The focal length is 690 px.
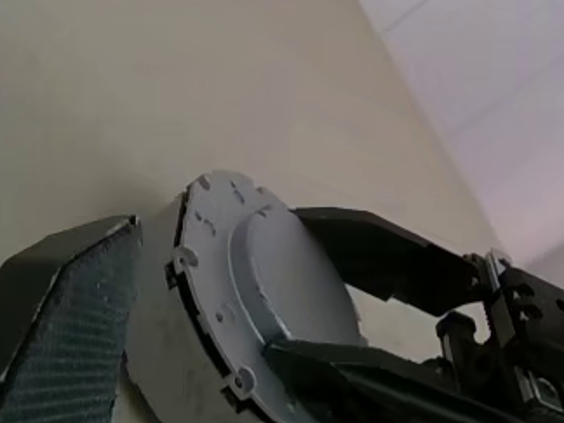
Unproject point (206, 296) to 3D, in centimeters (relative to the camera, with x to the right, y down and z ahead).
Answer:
(-1.9, 2.2, 17.8)

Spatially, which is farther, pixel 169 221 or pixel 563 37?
pixel 563 37

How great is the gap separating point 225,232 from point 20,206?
0.210ft

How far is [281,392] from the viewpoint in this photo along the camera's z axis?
184 millimetres

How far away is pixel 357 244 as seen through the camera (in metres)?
0.234

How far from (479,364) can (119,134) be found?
156mm

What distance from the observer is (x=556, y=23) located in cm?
87.3

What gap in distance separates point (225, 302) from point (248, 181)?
0.057 meters

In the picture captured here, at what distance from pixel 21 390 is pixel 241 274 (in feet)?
0.413

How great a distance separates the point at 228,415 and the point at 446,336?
0.322ft

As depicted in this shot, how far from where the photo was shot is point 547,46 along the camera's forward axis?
2.922 ft

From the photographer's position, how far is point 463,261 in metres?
0.236

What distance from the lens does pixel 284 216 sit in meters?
0.228

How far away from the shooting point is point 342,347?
0.601ft

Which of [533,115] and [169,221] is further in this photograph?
[533,115]

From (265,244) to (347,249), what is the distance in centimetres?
4.1

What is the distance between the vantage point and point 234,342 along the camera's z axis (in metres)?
0.178

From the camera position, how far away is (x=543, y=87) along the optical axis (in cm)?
92.8

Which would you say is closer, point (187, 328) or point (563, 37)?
point (187, 328)

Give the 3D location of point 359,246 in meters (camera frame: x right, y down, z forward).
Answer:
(0.026, 0.012, 0.234)

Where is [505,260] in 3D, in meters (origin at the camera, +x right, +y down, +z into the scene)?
(0.079, 0.017, 0.243)
